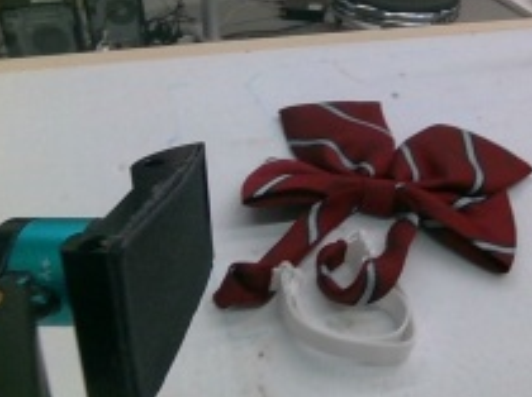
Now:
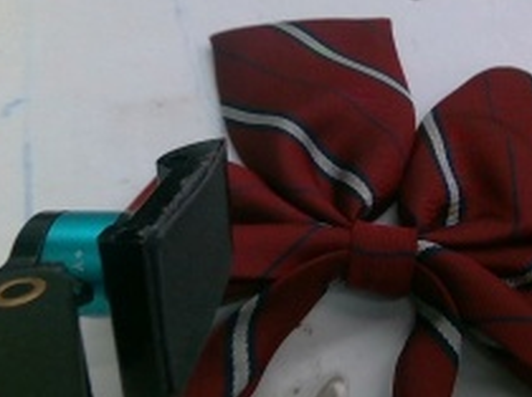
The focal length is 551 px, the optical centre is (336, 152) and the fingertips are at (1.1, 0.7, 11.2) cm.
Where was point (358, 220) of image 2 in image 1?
[366, 177]
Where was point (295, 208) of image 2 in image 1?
[332, 173]
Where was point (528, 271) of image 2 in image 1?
[455, 202]
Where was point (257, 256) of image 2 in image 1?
[316, 185]
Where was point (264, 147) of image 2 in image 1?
[315, 153]
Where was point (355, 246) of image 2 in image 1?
[366, 184]
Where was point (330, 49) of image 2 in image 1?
[347, 114]
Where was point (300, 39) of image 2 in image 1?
[330, 110]
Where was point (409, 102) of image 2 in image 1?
[391, 137]
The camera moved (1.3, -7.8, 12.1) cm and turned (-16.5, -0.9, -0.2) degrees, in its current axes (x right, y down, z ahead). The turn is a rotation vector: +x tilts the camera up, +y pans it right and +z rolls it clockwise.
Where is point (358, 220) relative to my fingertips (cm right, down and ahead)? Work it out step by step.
Same point in image 1: (366, 177)
Lens distortion: small
With the camera's turn undone = (366, 177) rotated by (16.5, 0.9, 0.2) degrees = (376, 16)
Parallax in y = 16 - 220 = -204 px
Pixels from centre = 16 - 152 = -136 px
Depth = (focal length * move down - pixels from centre * move ahead) / parallax = (551 * (-7.8) - (-136) * 12.1) / (-204) = (-4297.8 - (-1645.6)) / (-204) = -2652.2 / (-204) = 13.0 cm
Right of the camera = (x - centre x) * depth / focal length = (358 - 336) * 13.0 / 551 = 0.5 cm
Down from the camera = (y - centre y) * depth / focal length = (220 - 152) * 13.0 / 551 = 1.6 cm
From the fingertips = (right, down, depth) - fingertips = (0.5, 1.6, 13.0) - (1.1, 0.7, 11.2) = (-0.6, 0.9, 1.8) cm
Would closing now pinch that exact spot? maybe
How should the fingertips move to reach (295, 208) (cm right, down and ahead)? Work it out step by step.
Same point in image 1: (332, 173)
Lens distortion: small
With the camera's turn undone = (332, 173) rotated by (16.5, 0.9, 0.2) degrees = (341, 11)
Parallax in y = 11 - 208 = -197 px
Pixels from centre = 11 - 152 = -141 px
Depth = (focal length * move down - pixels from centre * move ahead) / parallax = (551 * (-7.8) - (-141) * 12.1) / (-197) = (-4297.8 - (-1706.1)) / (-197) = -2591.7 / (-197) = 13.2 cm
Right of the camera = (x - centre x) * depth / focal length = (295 - 336) * 13.2 / 551 = -1.0 cm
Down from the camera = (y - centre y) * depth / focal length = (208 - 152) * 13.2 / 551 = 1.3 cm
From the fingertips = (right, down, depth) - fingertips = (-1.0, 1.3, 13.2) - (1.1, 0.7, 11.2) = (-2.1, 0.6, 2.0) cm
Would closing now pinch that exact spot? no
